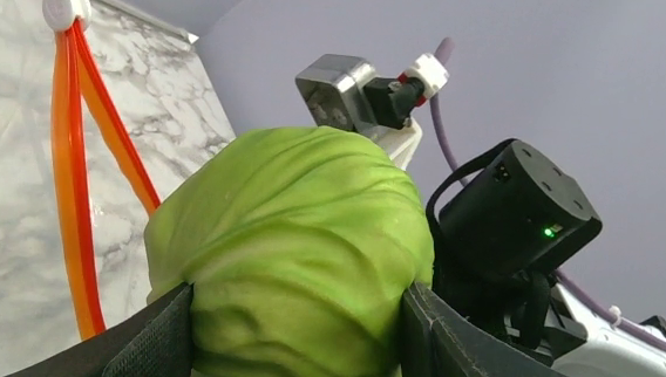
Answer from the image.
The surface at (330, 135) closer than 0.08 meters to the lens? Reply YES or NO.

NO.

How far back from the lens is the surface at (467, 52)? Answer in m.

That's 0.834 meters.

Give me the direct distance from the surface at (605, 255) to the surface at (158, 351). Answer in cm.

Roughly 77.8 centimeters in a straight line.

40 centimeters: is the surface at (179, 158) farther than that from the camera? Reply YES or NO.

YES.

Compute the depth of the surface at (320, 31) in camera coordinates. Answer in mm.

Roughly 935 millimeters from the viewpoint.

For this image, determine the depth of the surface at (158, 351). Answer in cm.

10.1 centimeters, roughly.

